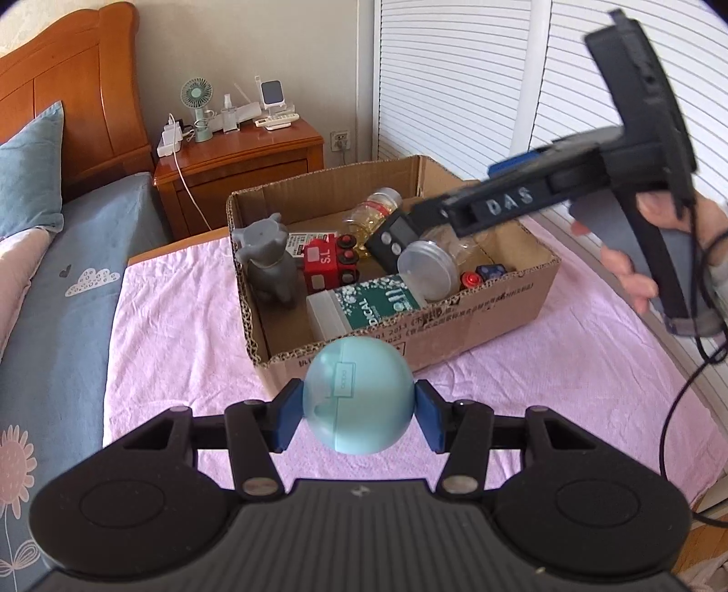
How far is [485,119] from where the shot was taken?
0.702 meters

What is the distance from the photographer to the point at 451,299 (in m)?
0.216

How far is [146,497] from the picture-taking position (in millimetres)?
48

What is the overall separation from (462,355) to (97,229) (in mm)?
796

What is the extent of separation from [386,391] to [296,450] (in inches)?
5.14

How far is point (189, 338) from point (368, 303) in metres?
0.179

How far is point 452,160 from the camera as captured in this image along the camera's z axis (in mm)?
887

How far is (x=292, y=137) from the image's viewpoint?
84.0 cm

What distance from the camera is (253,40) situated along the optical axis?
85.3 centimetres

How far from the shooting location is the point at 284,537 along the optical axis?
4.5cm

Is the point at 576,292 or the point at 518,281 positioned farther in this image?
the point at 576,292

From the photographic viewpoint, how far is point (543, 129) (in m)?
0.527

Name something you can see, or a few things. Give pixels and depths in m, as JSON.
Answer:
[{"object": "cardboard box", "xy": [496, 310], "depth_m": 0.247}, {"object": "blue ball", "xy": [358, 394], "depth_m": 0.129}]

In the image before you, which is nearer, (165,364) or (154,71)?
(165,364)

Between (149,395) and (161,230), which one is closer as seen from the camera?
(149,395)

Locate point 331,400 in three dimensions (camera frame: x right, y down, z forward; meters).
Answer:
(-0.011, 0.037, 0.129)

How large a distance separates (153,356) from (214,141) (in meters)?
0.817

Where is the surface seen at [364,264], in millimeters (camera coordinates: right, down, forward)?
(5, -41, 337)
